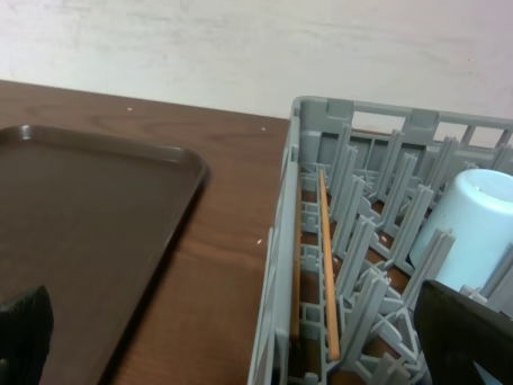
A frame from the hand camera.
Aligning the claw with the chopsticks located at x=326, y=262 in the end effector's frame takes 82 mm right and 124 mm down.
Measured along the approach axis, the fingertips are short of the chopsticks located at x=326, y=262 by 186 mm.
